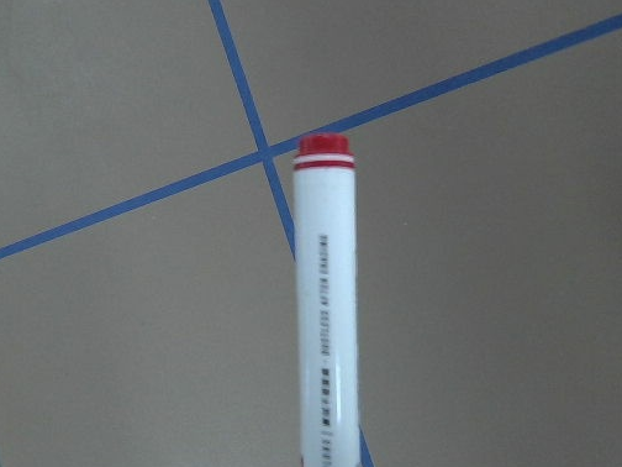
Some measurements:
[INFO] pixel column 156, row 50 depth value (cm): 52.2
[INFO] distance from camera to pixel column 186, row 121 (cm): 52.2
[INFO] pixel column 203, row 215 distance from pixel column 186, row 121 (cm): 8.6
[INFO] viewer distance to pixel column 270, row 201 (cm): 51.3
